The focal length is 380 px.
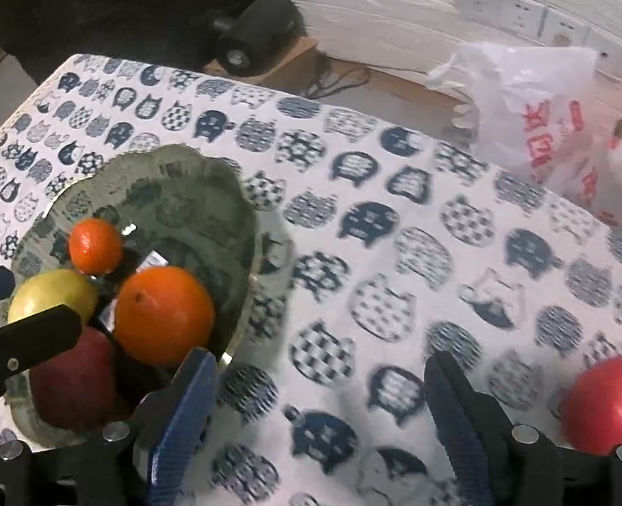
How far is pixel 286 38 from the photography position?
81.0cm

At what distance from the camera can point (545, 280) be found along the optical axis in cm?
23.6

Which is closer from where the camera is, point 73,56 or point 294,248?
point 294,248

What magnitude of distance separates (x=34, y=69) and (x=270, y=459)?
118.6cm

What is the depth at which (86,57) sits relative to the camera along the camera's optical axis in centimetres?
46.1

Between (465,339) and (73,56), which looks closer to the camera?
(465,339)

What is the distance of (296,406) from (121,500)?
0.531 feet

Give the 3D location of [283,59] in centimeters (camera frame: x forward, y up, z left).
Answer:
(81.4, 45.0, 6.5)

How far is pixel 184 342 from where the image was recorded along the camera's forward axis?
214mm

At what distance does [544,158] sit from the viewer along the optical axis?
0.561 meters

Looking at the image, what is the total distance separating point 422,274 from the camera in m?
0.241

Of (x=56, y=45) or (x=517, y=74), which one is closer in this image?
(x=517, y=74)

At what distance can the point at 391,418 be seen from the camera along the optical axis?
0.687ft

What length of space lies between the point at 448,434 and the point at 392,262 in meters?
0.161

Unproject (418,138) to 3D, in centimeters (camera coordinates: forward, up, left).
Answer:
(28.9, 9.2, -8.5)

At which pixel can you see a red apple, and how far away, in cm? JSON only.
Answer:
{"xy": [615, 404], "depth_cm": 15.4}

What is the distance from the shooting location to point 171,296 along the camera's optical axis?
0.214 m

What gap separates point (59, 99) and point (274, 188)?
402 millimetres
